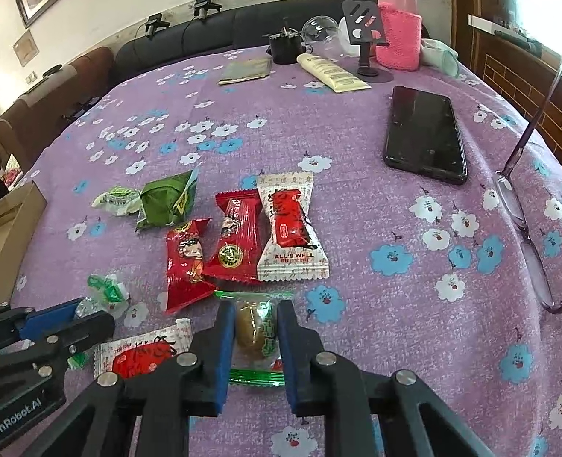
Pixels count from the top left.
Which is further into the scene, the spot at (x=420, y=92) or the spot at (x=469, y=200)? For the spot at (x=420, y=92) versus the spot at (x=469, y=200), the deeper object is the spot at (x=420, y=92).
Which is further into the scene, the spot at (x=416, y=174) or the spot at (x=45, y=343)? For the spot at (x=416, y=174) versus the spot at (x=45, y=343), the deeper object is the spot at (x=416, y=174).
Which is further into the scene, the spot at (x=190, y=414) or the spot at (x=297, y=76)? For the spot at (x=190, y=414) versus the spot at (x=297, y=76), the deeper object is the spot at (x=297, y=76).
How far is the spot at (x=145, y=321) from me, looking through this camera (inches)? The spot at (x=145, y=321) has a depth from the camera of 5.4 inches.
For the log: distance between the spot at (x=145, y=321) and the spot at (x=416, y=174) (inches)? Straight-line distance, the spot at (x=145, y=321) to the spot at (x=416, y=174): 8.8 inches.
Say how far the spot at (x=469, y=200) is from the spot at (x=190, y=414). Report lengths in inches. The real-world distance between the spot at (x=469, y=200) and the spot at (x=190, y=414) is approximately 8.5 inches.
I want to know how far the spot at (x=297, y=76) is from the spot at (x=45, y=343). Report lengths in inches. The distance of the spot at (x=297, y=76) from the spot at (x=45, y=343) is about 16.7 inches.
